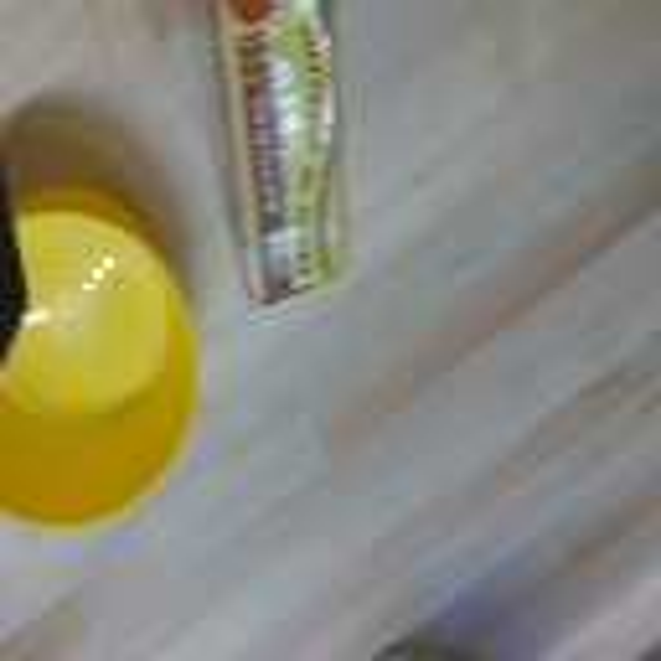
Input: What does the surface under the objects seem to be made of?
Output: It seems to be made of wood, or something with a wood look.
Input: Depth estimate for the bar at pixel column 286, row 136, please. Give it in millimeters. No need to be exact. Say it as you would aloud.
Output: two hundred four millimetres
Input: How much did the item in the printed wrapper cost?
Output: I can't tell its price from the photo.
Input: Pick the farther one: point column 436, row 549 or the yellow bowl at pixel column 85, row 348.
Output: point column 436, row 549
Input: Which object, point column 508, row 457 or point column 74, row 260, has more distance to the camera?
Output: point column 508, row 457
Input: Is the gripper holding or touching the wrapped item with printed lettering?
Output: No, the wrapped item is lying on the surface with nothing gripping it.
